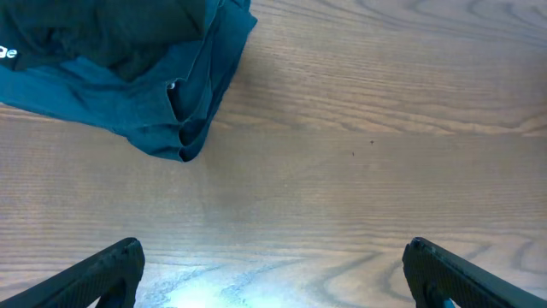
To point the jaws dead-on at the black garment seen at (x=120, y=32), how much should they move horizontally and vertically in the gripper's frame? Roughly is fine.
16 centimeters to the left; 6 centimeters up

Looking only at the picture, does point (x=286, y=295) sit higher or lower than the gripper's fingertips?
lower

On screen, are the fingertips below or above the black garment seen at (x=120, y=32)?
below

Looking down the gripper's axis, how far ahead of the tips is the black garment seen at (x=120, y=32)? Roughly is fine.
23 centimeters

